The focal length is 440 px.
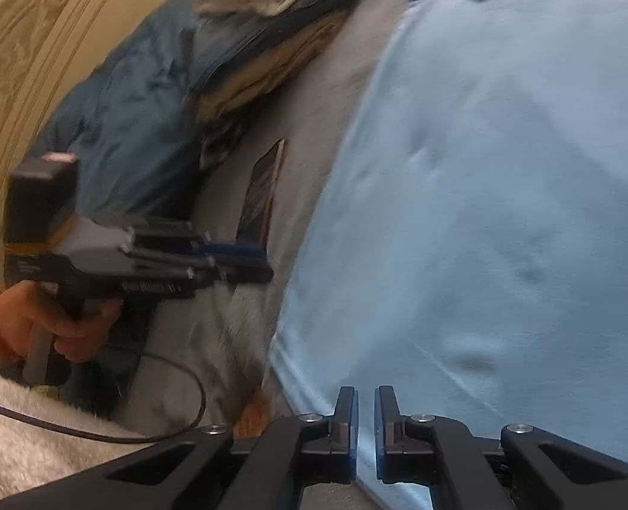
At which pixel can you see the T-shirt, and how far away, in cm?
[579, 181], 16.4 cm

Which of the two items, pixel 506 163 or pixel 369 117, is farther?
pixel 369 117

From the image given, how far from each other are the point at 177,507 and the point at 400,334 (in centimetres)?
18.3

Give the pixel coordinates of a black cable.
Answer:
(68, 431)

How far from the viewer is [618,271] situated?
0.138m

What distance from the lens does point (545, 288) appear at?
0.164 m

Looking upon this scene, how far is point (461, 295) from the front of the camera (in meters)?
0.203

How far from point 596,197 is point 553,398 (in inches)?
3.26

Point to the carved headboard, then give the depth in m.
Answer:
(12, 61), 1.039 m

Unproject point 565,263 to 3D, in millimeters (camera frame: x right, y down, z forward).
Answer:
(100, 2, 159)

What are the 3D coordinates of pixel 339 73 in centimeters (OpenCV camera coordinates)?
(2.3, -19.2, 44.9)

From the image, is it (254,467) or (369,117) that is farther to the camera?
(369,117)

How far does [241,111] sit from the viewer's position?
0.631 metres

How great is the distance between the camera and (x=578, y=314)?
147 millimetres

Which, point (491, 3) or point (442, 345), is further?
point (491, 3)

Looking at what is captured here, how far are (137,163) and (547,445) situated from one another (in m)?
0.794

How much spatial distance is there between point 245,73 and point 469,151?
1.365ft

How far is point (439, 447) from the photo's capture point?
0.269ft

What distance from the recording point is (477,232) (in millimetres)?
207

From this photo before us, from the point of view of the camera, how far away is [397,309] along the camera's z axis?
0.782 feet
